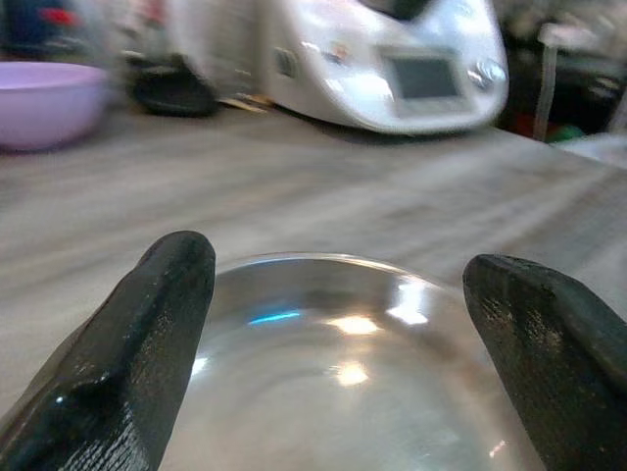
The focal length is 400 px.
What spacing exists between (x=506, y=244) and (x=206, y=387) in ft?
0.71

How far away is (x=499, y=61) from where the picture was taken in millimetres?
524

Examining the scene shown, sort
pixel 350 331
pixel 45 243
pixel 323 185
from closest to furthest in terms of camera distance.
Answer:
1. pixel 350 331
2. pixel 45 243
3. pixel 323 185

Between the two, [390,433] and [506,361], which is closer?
[506,361]

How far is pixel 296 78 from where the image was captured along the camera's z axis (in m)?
0.46

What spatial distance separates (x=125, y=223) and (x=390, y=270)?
0.18m

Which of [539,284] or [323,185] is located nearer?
[539,284]

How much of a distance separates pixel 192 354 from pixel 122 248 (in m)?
0.18

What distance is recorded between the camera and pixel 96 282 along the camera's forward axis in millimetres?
209

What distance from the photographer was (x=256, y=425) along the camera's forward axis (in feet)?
0.47

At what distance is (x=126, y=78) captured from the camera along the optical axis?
503mm

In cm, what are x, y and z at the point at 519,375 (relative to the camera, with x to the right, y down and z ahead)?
(4.0, 2.9, 7.8)

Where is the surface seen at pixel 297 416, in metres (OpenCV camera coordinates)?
(-0.008, 0.069, 0.147)

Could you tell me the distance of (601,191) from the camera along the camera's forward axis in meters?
0.37

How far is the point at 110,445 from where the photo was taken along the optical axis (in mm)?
56

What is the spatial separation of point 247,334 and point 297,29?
35.9 centimetres

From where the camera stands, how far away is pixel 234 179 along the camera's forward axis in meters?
0.34

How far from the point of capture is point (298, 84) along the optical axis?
0.47 meters

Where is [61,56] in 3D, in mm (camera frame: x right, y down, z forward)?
(-294, -198, 444)

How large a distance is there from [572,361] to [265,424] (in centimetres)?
11.1

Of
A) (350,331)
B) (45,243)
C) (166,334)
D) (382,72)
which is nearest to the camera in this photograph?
(166,334)

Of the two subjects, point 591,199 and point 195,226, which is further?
point 591,199

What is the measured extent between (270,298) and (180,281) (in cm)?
10.3
